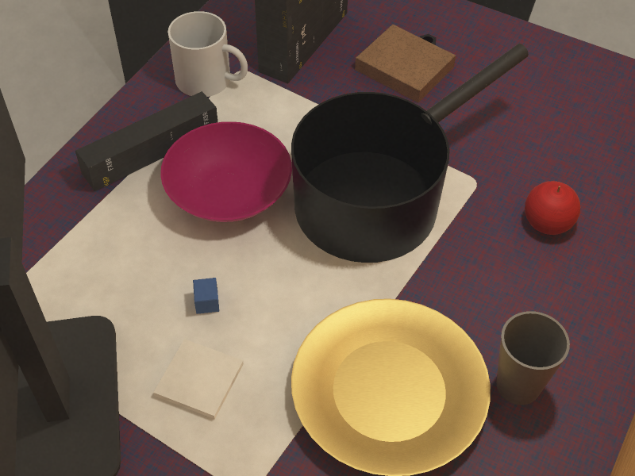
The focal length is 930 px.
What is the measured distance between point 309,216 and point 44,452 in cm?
42.4

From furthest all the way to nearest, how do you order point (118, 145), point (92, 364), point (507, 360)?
point (118, 145) → point (92, 364) → point (507, 360)

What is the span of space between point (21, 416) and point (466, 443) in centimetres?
50.3

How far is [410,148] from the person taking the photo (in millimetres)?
1280

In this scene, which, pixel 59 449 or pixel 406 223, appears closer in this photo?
pixel 59 449

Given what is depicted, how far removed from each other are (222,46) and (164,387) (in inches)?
20.42

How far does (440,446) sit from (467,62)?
2.149 feet

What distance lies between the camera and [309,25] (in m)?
1.40

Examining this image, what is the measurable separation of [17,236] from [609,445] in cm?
70.5

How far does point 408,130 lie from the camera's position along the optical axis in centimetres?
125.9

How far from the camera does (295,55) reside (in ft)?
4.57

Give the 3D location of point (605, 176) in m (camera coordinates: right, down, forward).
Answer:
(0.403, -0.086, 1.303)

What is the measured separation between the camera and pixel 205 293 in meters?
1.14

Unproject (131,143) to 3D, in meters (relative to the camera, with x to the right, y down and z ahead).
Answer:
(-0.253, -0.128, 1.263)

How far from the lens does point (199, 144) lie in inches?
50.99

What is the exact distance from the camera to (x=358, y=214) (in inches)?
44.31

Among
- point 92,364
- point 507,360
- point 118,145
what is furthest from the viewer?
point 118,145

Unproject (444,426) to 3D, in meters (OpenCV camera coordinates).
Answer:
(0.144, 0.214, 1.059)

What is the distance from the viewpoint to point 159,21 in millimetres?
2491

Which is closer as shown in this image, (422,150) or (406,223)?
(406,223)

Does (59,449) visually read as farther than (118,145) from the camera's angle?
No

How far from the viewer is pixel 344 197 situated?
4.161ft

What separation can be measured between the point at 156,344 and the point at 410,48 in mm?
613
